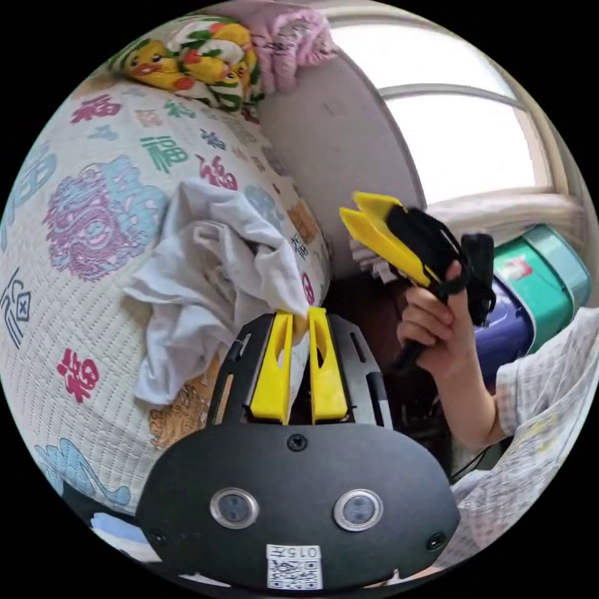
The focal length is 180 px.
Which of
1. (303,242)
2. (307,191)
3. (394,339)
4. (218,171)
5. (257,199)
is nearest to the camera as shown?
(218,171)

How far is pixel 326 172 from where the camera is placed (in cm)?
72.4

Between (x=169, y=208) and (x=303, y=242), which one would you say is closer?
(x=169, y=208)

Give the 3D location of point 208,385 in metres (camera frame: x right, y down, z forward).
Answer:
(-0.139, 0.120, 0.224)

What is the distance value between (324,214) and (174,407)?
96.7cm

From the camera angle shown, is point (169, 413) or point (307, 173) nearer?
point (169, 413)

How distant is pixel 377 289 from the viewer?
798 mm

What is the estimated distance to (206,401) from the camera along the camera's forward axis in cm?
21.0

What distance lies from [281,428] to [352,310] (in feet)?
2.56

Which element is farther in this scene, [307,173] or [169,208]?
[307,173]

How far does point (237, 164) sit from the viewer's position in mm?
407

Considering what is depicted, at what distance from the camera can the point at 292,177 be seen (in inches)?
29.10

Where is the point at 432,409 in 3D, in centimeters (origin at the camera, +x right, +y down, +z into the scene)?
(62.1, 49.2, 60.3)

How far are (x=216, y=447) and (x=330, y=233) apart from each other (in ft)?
3.26

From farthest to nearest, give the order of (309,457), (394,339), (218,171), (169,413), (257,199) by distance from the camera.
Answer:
1. (394,339)
2. (257,199)
3. (218,171)
4. (169,413)
5. (309,457)

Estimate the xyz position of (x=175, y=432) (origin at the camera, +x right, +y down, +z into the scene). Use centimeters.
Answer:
(-16.6, 16.7, 15.7)

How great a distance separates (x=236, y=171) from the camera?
1.314ft

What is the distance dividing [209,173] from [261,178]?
247 millimetres

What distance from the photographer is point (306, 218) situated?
2.482 feet

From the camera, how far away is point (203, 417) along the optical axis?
0.20m

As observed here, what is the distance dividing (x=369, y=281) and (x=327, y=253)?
0.27 meters

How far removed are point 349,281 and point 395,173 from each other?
64.8 cm

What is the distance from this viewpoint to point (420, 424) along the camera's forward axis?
0.66 meters
